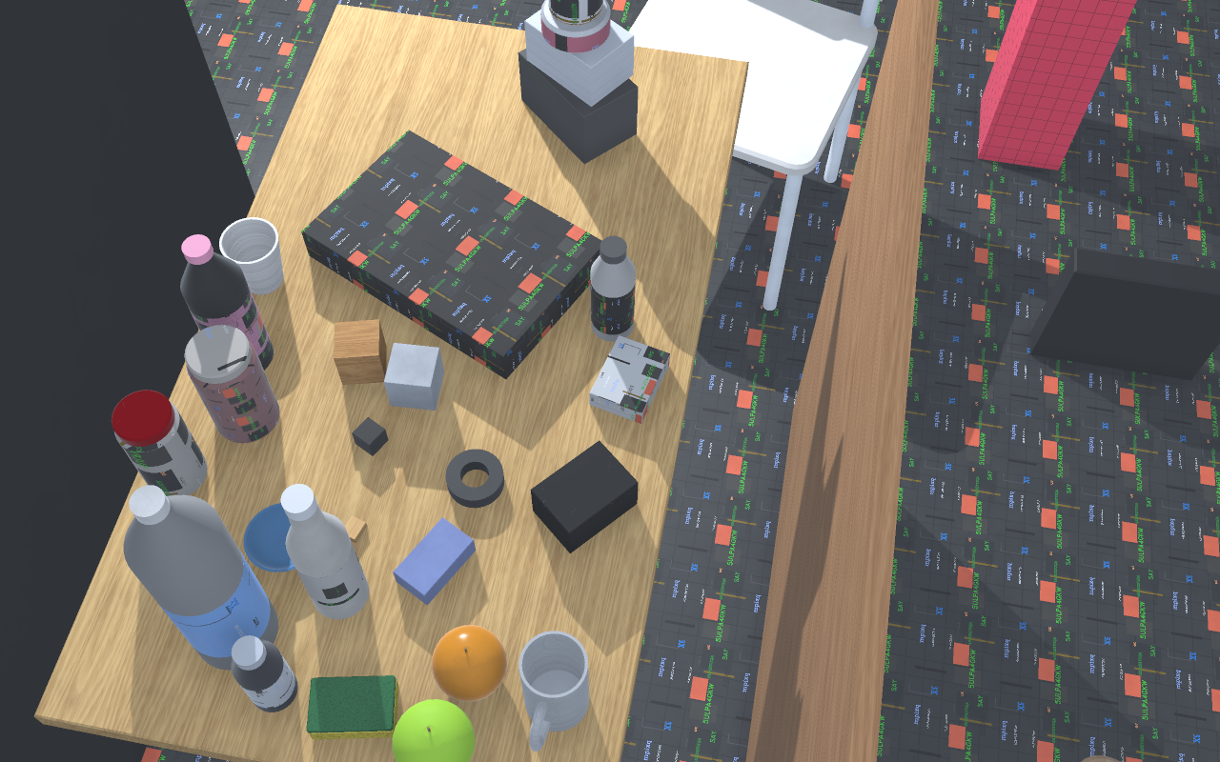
The jar at pixel [232, 383] lies at roughly 1.36m from the camera.
The bottle at pixel [323, 555] lies at roughly 1.24m from the camera.
The can at pixel [575, 33] lies at roughly 1.54m from the camera.
The spot at [190, 155] lies at roughly 2.01m from the camera.
The spot at [963, 490] lies at roughly 2.48m from the camera.
